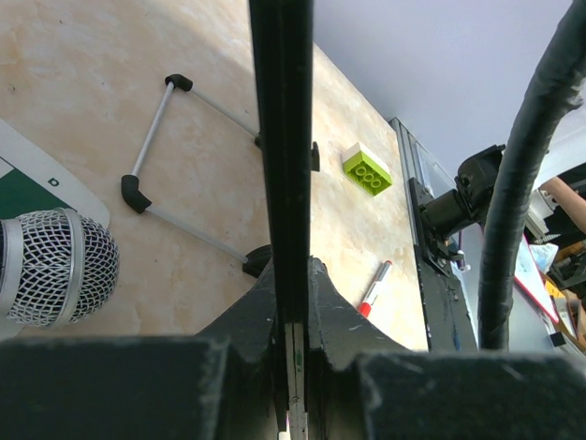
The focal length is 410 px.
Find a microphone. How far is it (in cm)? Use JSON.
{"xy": [27, 267], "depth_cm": 15.2}
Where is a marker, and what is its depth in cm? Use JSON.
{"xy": [374, 289], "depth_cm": 41.2}
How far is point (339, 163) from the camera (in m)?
0.535
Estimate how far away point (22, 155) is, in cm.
21.9
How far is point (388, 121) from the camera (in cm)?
88.8
